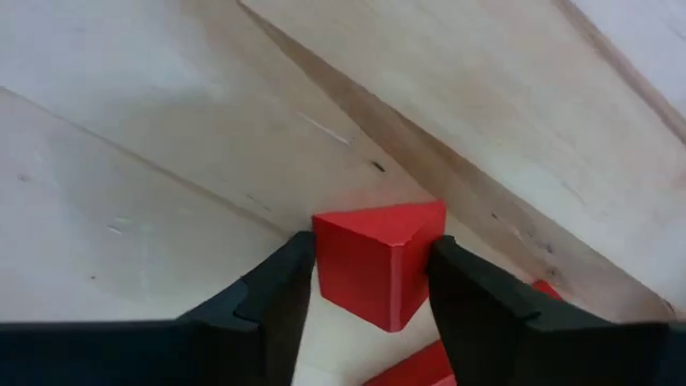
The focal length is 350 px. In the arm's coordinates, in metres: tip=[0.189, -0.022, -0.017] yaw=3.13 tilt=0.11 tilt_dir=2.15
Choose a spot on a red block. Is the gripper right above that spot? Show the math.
Red block: pixel (381, 263)
Going straight down, the gripper lands at: (374, 252)
Gap right in the image ≈ -0.002 m
Gap up in the image ≈ 0.011 m (measured parallel to the ground, though from here the point appears below the landing spot)
Image right, in the arm's axes = (cos(yaw), sin(yaw)) = (cos(3.13), sin(3.13)) = (-1.000, 0.012)
Image up, in the arm's axes = (-sin(yaw), cos(yaw)) = (-0.012, -1.000)
Move = gap right × image right + gap up × image up = -0.002 × (-1.000, 0.012) + 0.011 × (-0.012, -1.000) = (0.002, -0.011) m
Target = tip + move = (0.189, -0.022) + (0.002, -0.011) = (0.191, -0.033) m
Length of the move = √(0.002² + (-0.011)²) = 0.011 m
Lined up (within 0.02 m)? 0.011 < 0.02, so yes
